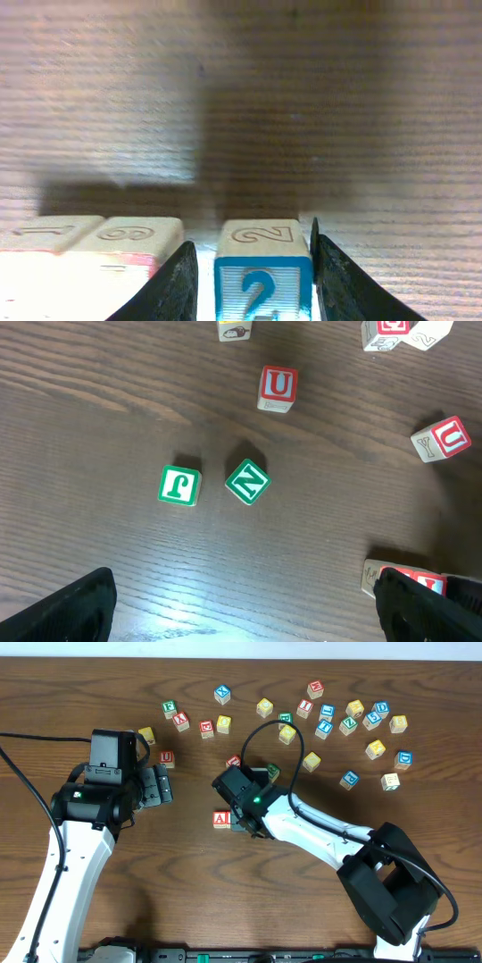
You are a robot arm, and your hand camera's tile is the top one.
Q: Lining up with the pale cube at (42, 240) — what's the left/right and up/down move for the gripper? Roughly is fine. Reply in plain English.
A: To line the gripper up with the pale cube at (42, 240), it should move 66 mm to the left and 9 mm up.
